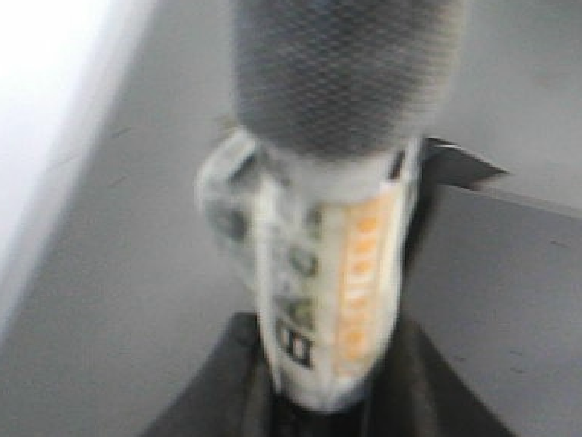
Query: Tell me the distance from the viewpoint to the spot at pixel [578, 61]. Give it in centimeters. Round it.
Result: 114
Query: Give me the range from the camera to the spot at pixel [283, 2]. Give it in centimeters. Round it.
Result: 7
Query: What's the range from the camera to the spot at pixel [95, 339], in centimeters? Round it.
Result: 97
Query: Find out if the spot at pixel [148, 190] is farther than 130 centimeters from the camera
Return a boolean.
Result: False
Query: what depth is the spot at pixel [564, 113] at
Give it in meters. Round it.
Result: 1.13
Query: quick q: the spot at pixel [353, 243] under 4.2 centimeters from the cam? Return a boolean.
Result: False
